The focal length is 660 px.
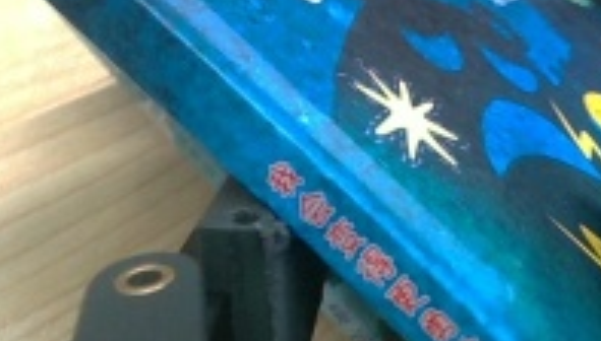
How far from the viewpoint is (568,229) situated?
0.090m

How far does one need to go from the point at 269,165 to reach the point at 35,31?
0.613 feet

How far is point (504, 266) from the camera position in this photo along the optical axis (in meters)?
0.076

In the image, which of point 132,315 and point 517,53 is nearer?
point 132,315

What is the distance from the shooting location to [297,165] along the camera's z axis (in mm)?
71

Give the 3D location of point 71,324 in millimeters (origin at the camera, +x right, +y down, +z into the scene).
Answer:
(-59, 40, 189)

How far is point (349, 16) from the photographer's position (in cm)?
9.9

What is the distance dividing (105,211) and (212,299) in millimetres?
143

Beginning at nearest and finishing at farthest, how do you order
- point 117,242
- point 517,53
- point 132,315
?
point 132,315 → point 517,53 → point 117,242

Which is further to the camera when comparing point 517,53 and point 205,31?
point 517,53

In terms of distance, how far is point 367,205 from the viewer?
0.228 feet

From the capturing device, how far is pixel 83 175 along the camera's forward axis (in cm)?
21.2

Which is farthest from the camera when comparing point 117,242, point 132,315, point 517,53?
point 117,242

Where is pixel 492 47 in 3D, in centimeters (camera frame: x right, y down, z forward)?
(4.3, -2.8, 14.2)

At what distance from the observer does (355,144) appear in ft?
0.251

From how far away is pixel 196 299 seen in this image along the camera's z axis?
0.065m

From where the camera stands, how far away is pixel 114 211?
20.8 cm

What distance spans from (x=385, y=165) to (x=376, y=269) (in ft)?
0.042

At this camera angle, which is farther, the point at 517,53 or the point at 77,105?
the point at 77,105

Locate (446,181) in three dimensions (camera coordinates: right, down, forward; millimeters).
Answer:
(18, 1, 82)

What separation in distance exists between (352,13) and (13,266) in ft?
0.439

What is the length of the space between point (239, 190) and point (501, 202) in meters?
0.034
